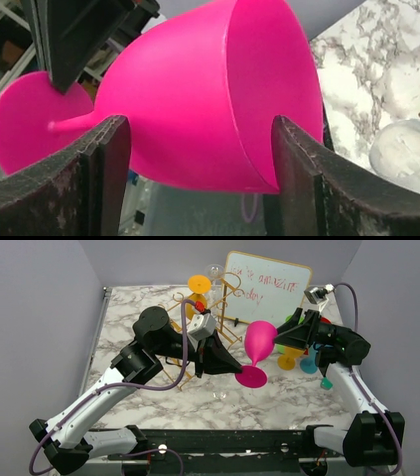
Seen from the wrist camera, the pink bowl at [211, 82] is offset from the fingertips by 0.5cm right.
The forward offset of the pink bowl at [211, 82] from the gripper's fingertips along the tool axis is 1.0cm.
